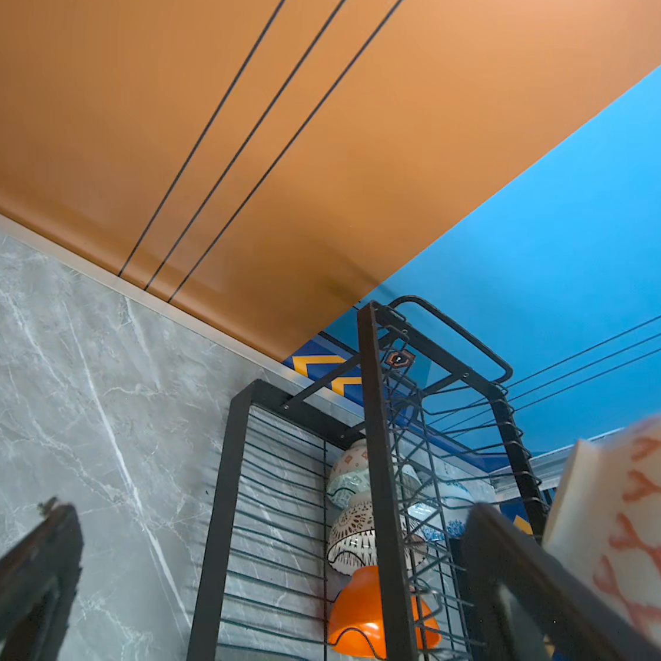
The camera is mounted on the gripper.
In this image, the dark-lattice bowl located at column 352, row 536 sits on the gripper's right.
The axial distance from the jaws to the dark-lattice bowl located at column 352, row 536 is 21.8 centimetres.
